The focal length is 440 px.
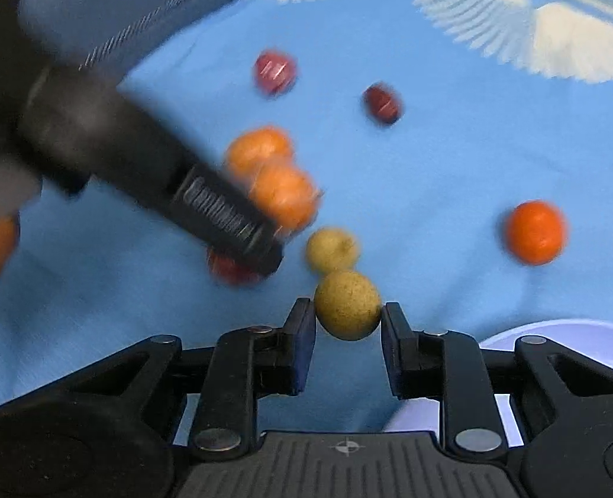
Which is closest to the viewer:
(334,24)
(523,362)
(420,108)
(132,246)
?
(523,362)

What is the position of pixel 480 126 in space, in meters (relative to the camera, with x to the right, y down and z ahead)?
(0.124, -0.087, 0.291)

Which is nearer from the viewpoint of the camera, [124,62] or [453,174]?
[453,174]

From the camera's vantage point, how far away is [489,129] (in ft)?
0.949

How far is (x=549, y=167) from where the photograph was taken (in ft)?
0.872

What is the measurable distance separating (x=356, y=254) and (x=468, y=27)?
0.915 feet

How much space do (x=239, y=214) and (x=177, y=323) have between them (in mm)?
104

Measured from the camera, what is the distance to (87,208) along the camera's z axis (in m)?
0.268

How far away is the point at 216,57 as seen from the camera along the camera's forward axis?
1.151 ft

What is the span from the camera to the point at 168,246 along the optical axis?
0.251m

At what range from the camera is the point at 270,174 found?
0.779ft

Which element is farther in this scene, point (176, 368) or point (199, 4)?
point (199, 4)

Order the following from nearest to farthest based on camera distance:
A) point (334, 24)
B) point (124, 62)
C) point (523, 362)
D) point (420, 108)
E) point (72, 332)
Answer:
point (523, 362) < point (72, 332) < point (420, 108) < point (124, 62) < point (334, 24)

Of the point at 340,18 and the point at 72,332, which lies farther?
the point at 340,18

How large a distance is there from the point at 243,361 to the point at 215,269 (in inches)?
6.03

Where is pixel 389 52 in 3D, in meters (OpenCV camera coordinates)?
(0.069, -0.167, 0.345)

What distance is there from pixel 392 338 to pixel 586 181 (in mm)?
235

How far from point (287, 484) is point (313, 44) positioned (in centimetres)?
37.0

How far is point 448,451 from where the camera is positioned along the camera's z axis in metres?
0.058

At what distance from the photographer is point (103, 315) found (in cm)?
22.7

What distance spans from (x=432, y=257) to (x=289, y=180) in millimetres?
90

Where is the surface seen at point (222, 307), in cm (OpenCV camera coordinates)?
(-4.5, 3.1, 23.0)

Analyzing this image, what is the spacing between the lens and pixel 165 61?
34.6 centimetres
